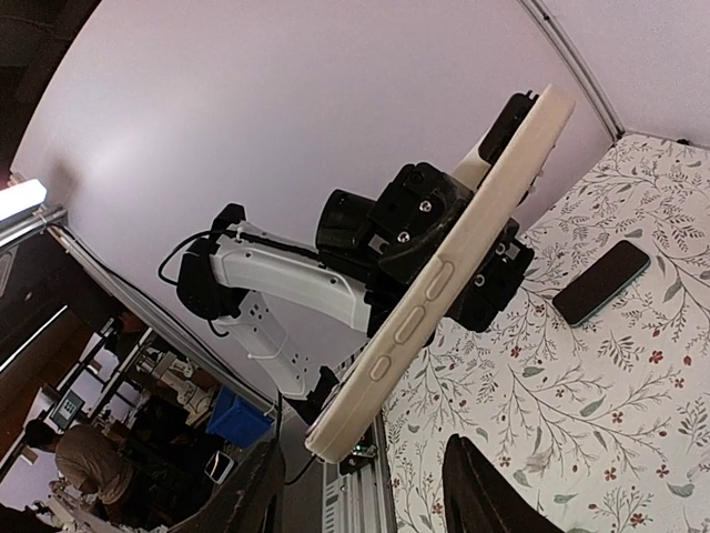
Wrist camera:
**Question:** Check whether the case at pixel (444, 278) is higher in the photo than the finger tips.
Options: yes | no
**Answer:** yes

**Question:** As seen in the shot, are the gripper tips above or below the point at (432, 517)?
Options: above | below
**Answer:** above

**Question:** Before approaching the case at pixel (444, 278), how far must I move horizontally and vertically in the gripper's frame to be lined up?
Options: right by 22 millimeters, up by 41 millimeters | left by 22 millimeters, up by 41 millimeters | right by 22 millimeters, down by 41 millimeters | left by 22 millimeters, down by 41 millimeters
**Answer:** right by 22 millimeters, up by 41 millimeters

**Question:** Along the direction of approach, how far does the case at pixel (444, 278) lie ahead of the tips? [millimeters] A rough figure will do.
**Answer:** 27 millimeters.

